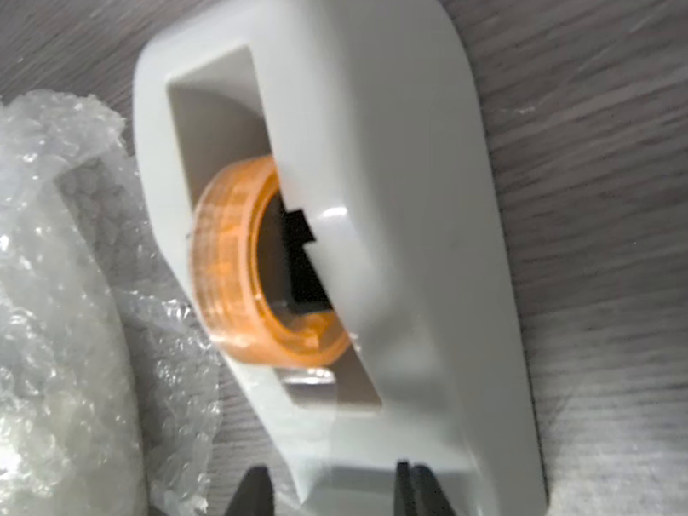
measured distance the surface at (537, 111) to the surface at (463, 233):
0.029 m
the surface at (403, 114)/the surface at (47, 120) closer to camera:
the surface at (403, 114)
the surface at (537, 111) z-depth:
0.115 m
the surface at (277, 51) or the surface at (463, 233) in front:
the surface at (277, 51)
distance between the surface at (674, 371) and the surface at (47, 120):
0.160 m
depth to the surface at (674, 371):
0.114 m
